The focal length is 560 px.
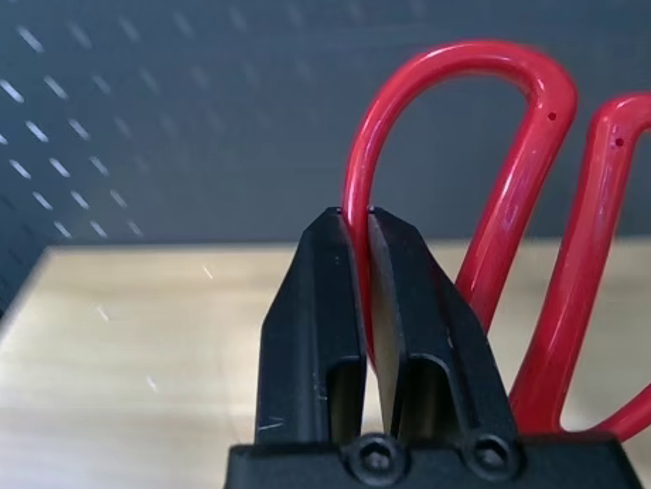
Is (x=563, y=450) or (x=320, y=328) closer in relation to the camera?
(x=563, y=450)

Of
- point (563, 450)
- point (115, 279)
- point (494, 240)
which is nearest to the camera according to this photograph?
point (563, 450)

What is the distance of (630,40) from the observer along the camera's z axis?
0.652 ft

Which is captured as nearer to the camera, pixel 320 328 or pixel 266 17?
pixel 320 328

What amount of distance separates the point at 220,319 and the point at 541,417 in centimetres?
21.1

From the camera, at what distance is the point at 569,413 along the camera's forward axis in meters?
0.224

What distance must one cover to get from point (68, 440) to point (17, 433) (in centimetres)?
2.9

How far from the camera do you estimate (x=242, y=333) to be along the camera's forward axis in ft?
0.931

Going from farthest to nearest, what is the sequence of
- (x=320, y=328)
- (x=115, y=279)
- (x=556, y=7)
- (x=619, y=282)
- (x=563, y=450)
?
1. (x=115, y=279)
2. (x=619, y=282)
3. (x=556, y=7)
4. (x=320, y=328)
5. (x=563, y=450)

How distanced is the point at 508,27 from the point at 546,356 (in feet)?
0.479

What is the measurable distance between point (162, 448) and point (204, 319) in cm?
6.8

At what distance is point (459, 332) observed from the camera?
89 mm

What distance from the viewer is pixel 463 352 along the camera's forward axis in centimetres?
8.5

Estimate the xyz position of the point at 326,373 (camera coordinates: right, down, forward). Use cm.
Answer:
(0.0, 1.9, 8.1)

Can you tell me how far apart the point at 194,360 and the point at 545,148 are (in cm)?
21.6

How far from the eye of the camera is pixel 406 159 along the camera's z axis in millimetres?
257

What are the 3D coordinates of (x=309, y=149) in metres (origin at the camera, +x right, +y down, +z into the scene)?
(-0.008, -0.045, 0.262)

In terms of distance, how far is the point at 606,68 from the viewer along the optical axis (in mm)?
208

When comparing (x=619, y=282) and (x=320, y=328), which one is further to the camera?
(x=619, y=282)

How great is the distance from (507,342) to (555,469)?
194 mm

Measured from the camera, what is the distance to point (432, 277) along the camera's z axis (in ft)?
0.331

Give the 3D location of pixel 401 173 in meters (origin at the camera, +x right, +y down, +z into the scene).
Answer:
(0.036, -0.034, 0.264)

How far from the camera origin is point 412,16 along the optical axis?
0.209 meters
